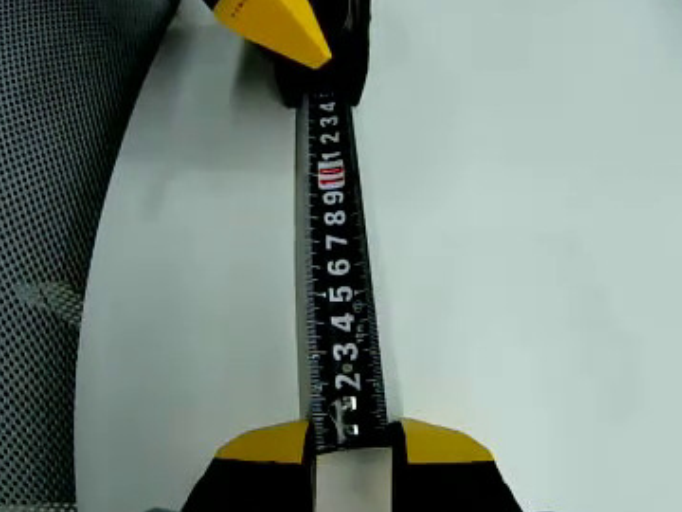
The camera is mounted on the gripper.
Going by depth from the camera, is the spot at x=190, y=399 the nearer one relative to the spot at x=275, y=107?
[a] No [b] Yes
[b] Yes
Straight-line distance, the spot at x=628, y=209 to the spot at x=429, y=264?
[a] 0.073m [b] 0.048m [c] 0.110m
[c] 0.110m
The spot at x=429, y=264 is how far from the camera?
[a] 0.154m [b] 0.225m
[a] 0.154m
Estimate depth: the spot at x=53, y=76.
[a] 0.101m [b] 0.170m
[b] 0.170m
